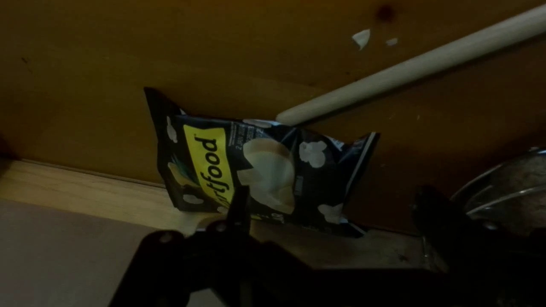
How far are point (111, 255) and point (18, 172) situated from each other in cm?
13.7

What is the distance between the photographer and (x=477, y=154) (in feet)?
0.710

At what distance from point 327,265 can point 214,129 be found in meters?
0.168

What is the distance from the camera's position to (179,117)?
0.203 m

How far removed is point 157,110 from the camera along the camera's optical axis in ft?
0.728

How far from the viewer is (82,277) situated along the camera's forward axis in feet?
0.848

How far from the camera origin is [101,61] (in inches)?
8.24

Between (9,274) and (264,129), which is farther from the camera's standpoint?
(9,274)

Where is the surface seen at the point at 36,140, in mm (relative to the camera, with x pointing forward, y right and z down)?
(289, -220, -14)

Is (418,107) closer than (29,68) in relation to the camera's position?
Yes

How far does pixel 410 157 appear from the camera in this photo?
0.229 metres

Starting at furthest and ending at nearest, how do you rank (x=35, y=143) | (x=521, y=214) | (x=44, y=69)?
(x=35, y=143) > (x=44, y=69) > (x=521, y=214)

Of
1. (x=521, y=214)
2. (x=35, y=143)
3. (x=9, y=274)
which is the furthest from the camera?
(x=35, y=143)

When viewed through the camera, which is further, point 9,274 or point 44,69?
point 9,274

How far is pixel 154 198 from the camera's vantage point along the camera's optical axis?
0.306 meters

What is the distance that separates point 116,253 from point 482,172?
30.1 centimetres

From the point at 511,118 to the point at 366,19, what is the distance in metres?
0.112

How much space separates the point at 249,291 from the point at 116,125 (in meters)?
0.211

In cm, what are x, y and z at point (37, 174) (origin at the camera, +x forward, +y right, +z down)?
(30.9, -23.4, 1.9)

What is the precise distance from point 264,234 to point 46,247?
18.9cm

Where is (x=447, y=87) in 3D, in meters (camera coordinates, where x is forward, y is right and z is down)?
(0.182, 0.100, -0.039)

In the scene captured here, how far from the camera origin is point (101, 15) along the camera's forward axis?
0.603ft

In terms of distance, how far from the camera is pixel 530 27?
0.145 meters
